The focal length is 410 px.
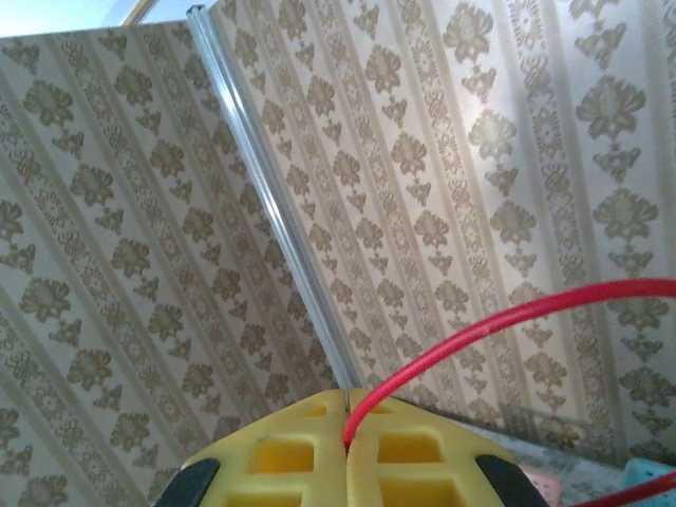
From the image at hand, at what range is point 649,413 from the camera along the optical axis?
0.605 meters

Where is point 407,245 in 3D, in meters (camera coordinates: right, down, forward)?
(0.122, -0.014, 0.761)

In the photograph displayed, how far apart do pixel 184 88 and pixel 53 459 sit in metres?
0.677

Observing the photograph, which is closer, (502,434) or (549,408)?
(549,408)

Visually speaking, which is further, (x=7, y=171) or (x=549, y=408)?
(x=549, y=408)

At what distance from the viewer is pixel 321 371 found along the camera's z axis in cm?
102.7

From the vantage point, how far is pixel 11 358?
0.603 m

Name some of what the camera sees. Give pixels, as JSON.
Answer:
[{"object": "red cable", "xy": [486, 327]}]

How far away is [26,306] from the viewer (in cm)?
61.8

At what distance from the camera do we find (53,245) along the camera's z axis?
64.2cm

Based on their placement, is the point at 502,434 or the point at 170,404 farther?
the point at 502,434

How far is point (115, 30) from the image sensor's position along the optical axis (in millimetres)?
710

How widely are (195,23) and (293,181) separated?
35.3cm

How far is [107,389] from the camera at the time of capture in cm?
69.2

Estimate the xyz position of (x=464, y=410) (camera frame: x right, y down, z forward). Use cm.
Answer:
(26.0, 33.2, 86.8)

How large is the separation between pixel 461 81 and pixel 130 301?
2.110 ft

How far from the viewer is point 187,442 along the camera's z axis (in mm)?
787

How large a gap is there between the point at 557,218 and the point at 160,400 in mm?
731
